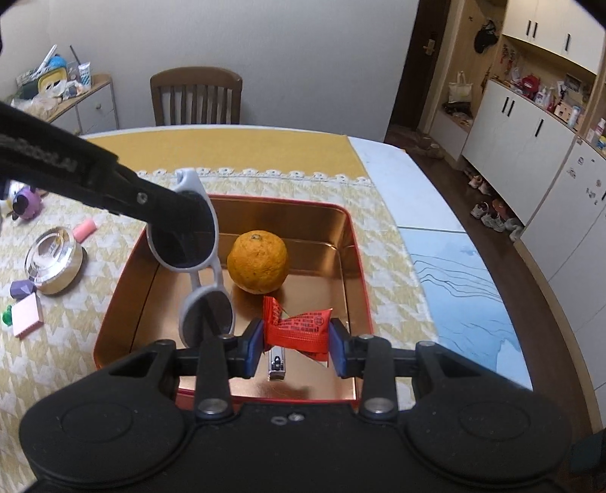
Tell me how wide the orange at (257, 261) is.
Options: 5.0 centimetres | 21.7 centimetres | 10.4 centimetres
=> 5.0 centimetres
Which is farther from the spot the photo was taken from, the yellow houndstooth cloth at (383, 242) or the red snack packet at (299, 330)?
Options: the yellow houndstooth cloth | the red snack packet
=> the yellow houndstooth cloth
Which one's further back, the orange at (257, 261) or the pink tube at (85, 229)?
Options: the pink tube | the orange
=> the pink tube
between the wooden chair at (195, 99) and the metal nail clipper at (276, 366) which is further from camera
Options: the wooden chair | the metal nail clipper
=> the wooden chair
